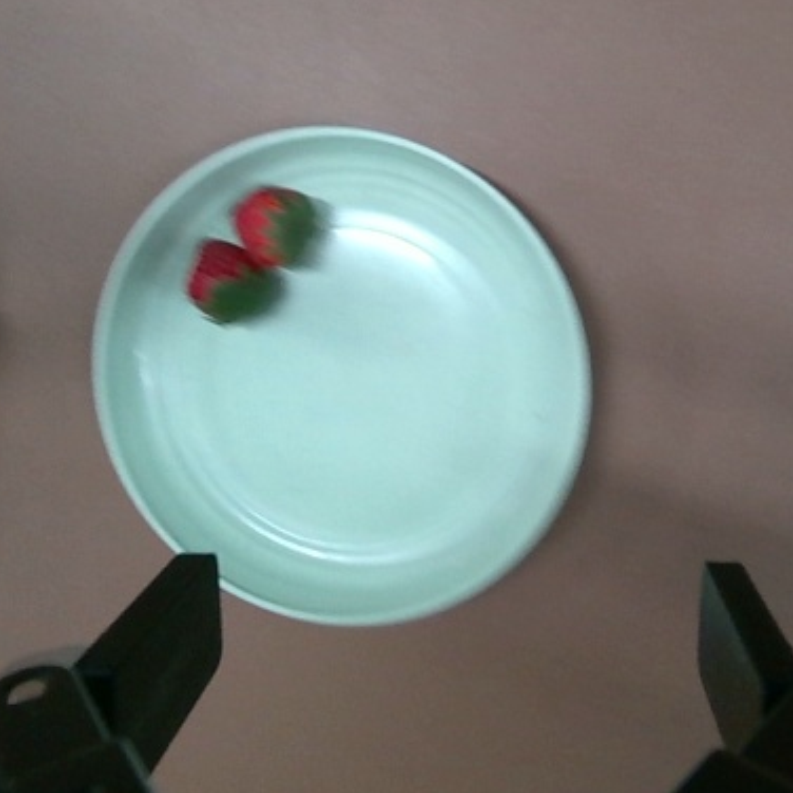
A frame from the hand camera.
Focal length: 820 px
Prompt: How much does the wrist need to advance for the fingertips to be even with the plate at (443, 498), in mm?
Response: 175 millimeters.

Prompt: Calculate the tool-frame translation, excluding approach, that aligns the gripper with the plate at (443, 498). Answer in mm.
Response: Left by 19 millimeters / down by 37 millimeters.

